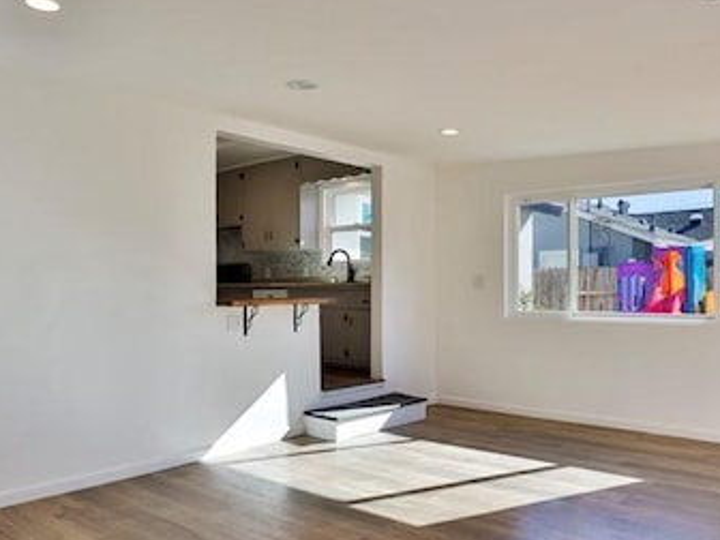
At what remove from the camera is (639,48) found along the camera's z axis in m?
3.21

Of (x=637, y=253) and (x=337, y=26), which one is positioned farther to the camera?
(x=637, y=253)

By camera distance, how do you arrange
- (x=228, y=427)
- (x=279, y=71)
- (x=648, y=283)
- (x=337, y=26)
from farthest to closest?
(x=648, y=283) > (x=228, y=427) > (x=279, y=71) > (x=337, y=26)

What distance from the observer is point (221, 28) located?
3.01 meters

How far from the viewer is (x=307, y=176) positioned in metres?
7.52

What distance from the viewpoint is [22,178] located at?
365 cm

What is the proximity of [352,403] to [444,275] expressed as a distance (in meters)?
1.70

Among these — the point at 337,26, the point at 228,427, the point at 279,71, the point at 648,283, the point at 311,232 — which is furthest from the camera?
the point at 311,232

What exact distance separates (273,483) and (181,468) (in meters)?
0.68

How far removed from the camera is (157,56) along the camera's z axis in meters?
3.39

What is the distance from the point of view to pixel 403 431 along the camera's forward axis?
212 inches

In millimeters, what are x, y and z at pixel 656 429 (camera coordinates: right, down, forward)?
(2310, 1248, 5361)

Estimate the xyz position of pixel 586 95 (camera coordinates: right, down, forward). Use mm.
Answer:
(1278, -982, 3996)

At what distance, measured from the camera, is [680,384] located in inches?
208

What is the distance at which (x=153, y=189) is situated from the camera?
14.0ft

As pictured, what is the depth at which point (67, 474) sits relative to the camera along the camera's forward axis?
3.80 meters

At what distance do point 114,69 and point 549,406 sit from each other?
4.29 meters

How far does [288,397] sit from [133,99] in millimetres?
2322

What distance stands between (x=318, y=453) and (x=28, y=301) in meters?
2.08

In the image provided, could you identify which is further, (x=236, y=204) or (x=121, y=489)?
(x=236, y=204)

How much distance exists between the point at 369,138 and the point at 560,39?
228cm

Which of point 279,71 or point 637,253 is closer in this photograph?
point 279,71

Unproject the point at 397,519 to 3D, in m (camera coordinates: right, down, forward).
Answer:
(0.18, 1.23, 3.35)
